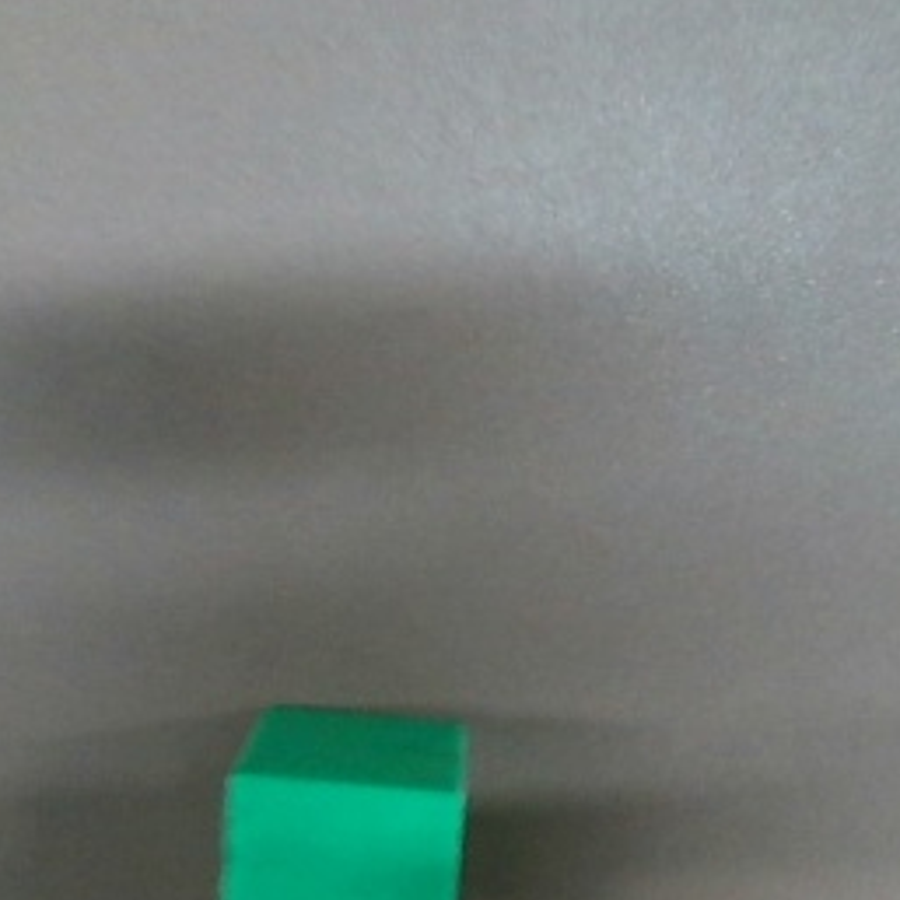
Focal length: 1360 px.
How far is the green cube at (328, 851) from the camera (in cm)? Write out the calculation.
True span ≈ 3.6 cm
Edges: (225, 843), (459, 863)
Span in pixels = √((459 − 225)² + (863 − 843)²) = 235 px
Depth = focal length × true span ÷ span in pixels = 1360 × 3.6 ÷ 235 = 20.8 cm
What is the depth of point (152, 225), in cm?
21.9
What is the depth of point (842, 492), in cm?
22.5
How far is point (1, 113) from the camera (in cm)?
21.6
